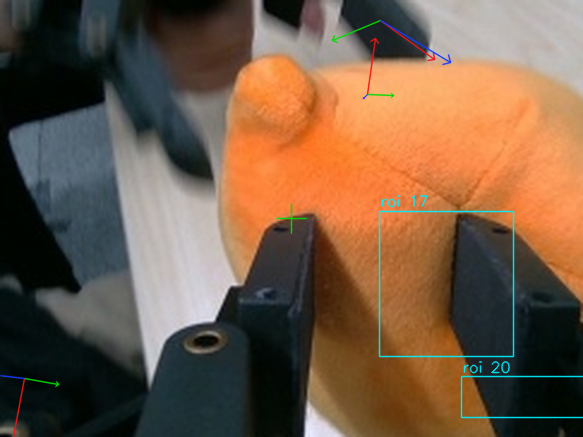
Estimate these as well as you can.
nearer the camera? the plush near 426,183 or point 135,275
the plush near 426,183

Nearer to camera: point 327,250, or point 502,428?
point 502,428

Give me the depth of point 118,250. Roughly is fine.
~1.26 metres

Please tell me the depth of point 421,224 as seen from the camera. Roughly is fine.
~0.10 metres

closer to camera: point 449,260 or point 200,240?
point 449,260

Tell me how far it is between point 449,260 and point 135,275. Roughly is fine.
~0.20 metres

